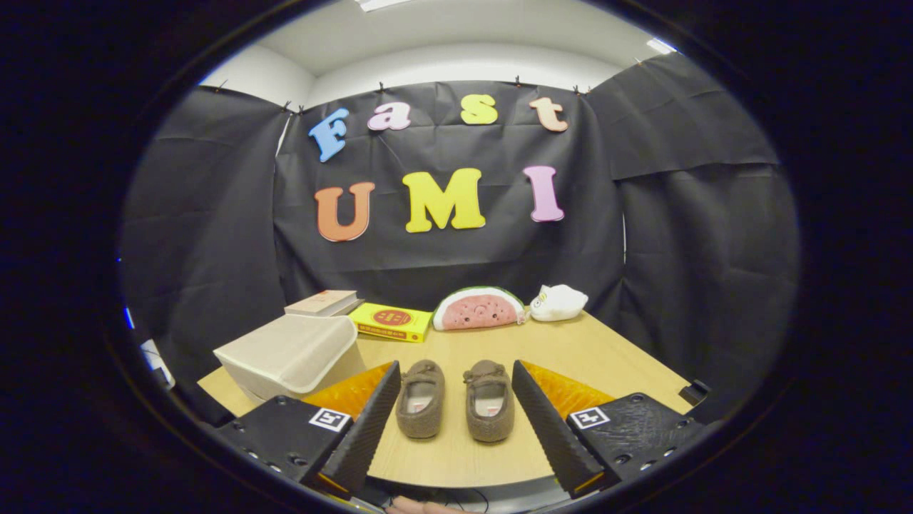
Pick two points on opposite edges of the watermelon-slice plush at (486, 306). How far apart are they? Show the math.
Actual size ≈ 28.3 cm
Edge pixels: (435, 311), (522, 303)
Size in the image = √((522 − 435)² + (311 − 303)²) = 87 px
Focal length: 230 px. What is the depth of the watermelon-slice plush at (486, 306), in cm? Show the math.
Distance = focal length × actual size / size in the image = 230 × 28.3 / 87 = 74.8 cm
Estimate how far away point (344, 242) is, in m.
1.00
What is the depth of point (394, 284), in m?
1.02
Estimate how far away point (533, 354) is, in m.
0.53
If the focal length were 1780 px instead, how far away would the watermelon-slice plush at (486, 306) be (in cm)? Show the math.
Distance = focal length × actual size / size in the image = 1780 × 28.3 / 87 = 579.0 cm
